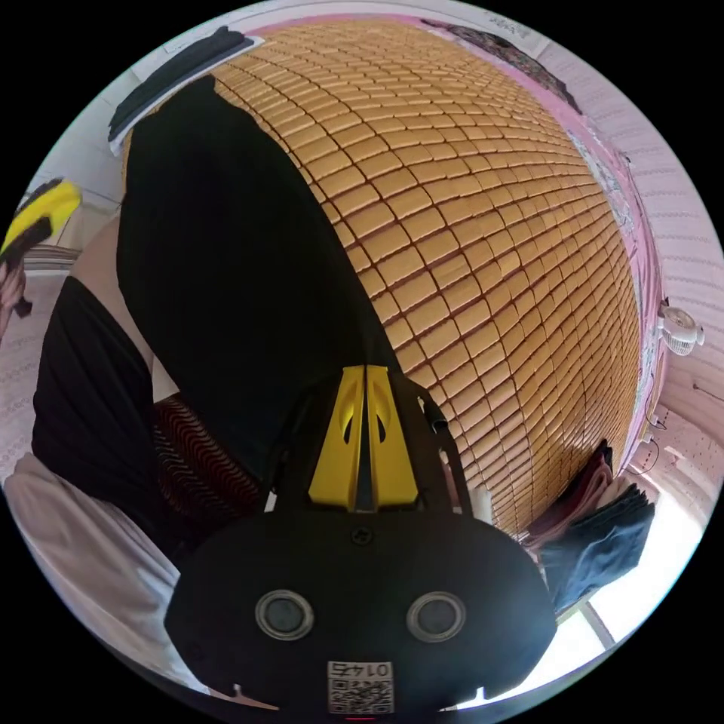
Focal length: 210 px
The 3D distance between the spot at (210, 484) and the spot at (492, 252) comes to 52.1 centimetres.
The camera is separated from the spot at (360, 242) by 14.7 centimetres.
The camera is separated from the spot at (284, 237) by 13.8 centimetres.
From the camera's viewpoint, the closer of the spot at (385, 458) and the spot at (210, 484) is the spot at (385, 458).
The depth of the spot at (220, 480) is 30.5 centimetres.
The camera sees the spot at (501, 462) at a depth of 21.4 centimetres.
